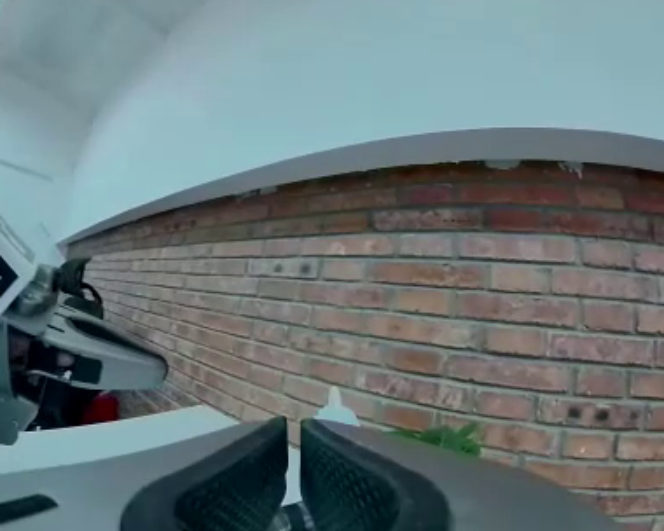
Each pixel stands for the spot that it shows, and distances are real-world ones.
**Question:** Say how far the spot at pixel column 95, row 350 is from the spot at pixel column 159, row 339. Tell me briefly.
**Answer:** roughly 98.8 centimetres

**Question:** Estimate depth: the spot at pixel column 383, row 159. Tell me briefly.
**Answer:** Roughly 56.9 centimetres from the viewpoint.

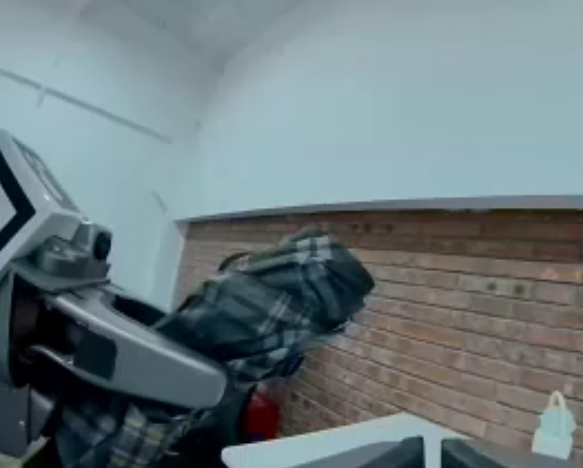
**Question:** Say how far the spot at pixel column 491, row 60 is from the spot at pixel column 448, row 420. Tell me briefly.
**Answer:** roughly 116.4 centimetres

**Question:** Estimate depth: the spot at pixel column 140, row 176. Tell me briefly.
**Answer:** Roughly 351.2 centimetres from the viewpoint.

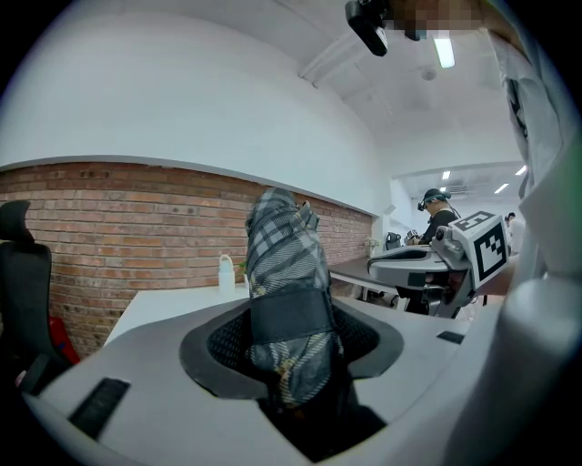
**Question:** Say how far the spot at pixel column 355, row 210 is from the spot at pixel column 351, row 279. Tell me briefly.
**Answer:** roughly 110.5 centimetres

**Question:** Estimate depth: the spot at pixel column 165, row 221. Tell me briefly.
**Answer:** Roughly 61.2 centimetres from the viewpoint.

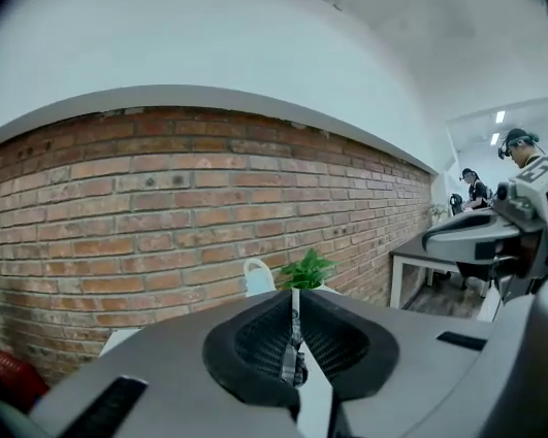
**Question:** Say how far the spot at pixel column 175, row 229 is from the spot at pixel column 180, row 275. Tell me briefly.
**Answer:** roughly 14.8 centimetres

**Question:** Estimate depth: the spot at pixel column 180, row 275. Tell me briefly.
**Answer:** Roughly 45.5 centimetres from the viewpoint.

